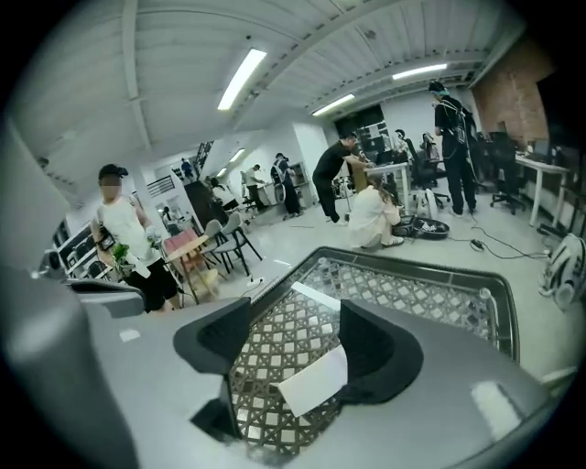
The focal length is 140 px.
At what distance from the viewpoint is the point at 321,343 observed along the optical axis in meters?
0.242

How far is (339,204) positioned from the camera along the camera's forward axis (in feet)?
10.364

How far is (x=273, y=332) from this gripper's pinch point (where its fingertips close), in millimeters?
278

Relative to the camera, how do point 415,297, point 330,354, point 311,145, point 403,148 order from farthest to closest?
1. point 311,145
2. point 403,148
3. point 415,297
4. point 330,354

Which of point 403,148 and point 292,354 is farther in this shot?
point 403,148

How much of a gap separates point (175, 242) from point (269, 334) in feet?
9.529

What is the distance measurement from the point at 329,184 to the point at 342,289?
185.9cm

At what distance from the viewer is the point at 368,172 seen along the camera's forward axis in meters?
1.762

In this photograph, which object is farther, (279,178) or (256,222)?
(256,222)

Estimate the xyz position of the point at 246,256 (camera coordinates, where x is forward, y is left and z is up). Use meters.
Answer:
(2.324, 0.866, -0.406)

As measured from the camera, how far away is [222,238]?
1.978 meters

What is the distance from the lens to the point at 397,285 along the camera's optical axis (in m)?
0.285

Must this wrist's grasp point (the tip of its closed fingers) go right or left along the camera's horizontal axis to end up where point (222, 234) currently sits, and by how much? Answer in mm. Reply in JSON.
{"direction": "left", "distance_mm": 1102}

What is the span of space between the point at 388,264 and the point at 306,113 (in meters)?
4.665

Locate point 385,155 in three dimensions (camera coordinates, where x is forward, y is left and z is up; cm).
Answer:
(166.7, -132.8, 115.0)

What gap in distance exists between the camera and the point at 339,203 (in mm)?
3239

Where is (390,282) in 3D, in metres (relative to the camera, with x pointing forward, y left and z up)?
(0.301, -0.242, -0.127)

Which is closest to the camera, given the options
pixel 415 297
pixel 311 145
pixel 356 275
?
pixel 415 297

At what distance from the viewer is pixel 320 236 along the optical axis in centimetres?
209.4

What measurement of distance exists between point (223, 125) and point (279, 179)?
200.2cm

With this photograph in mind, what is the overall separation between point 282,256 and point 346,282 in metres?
1.639

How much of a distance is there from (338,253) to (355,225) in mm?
931

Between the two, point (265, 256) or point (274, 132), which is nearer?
point (265, 256)

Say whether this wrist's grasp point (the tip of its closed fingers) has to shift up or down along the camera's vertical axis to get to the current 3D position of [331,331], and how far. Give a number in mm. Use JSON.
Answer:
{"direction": "down", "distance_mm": 160}

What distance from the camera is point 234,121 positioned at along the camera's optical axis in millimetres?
2541

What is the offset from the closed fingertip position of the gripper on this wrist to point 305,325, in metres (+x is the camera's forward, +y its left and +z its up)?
(0.183, -0.029, -0.167)

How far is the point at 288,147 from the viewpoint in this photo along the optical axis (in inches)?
136.38
